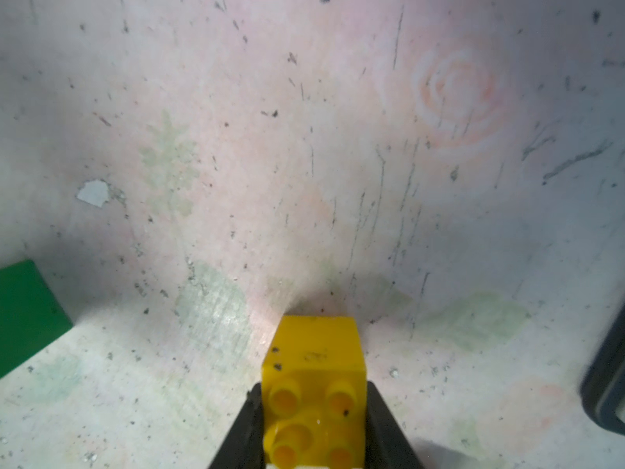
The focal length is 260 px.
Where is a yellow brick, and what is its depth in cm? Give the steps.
Pixel: (312, 365)
Edge pixels: (262, 392), (366, 392)
Apparent span = 366 − 262 = 104 px
True span ≈ 3.1 cm
Distance = focal length × true span ÷ apparent span = 260 × 3.1 ÷ 104 = 7.8 cm
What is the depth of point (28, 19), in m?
0.089
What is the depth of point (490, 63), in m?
0.098
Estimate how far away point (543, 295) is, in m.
0.121
